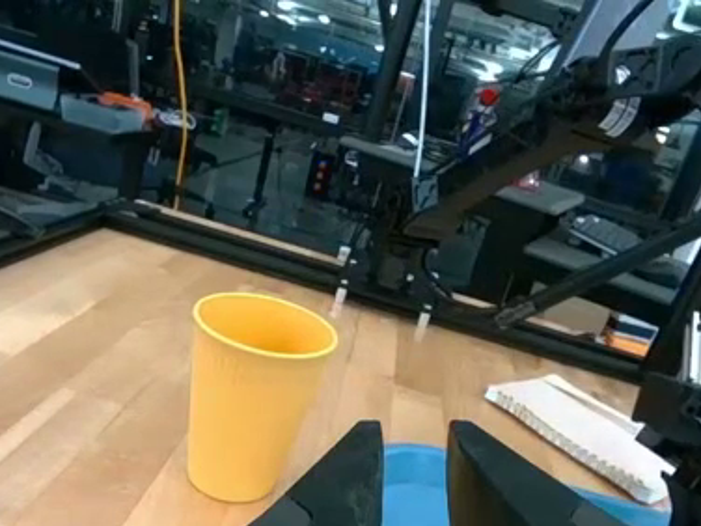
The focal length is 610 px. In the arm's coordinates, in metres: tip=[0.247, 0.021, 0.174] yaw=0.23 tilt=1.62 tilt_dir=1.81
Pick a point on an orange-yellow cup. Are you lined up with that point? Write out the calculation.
Orange-yellow cup: at (241, 446)
Where the gripper would land, going straight down: below the picture
Error right in the picture ≈ -0.042 m
Error up in the picture ≈ 0.223 m
Picture right, in the arm's axes = (cos(yaw), sin(yaw)) = (cos(0.23), sin(0.23)) = (0.974, 0.228)
Picture up, in the arm's axes = (-sin(yaw), cos(yaw)) = (-0.228, 0.974)
Move = error right × picture right + error up × picture up = -0.042 × (0.974, 0.228) + 0.223 × (-0.228, 0.974) = (-0.092, 0.208) m
New position = tip + move = (0.247, 0.021) + (-0.092, 0.208) = (0.155, 0.229) m
Distance to move = √((-0.092)² + 0.208²) = 0.227 m
Lined up (within 0.02 m)? 0.227 ≥ 0.02, so no
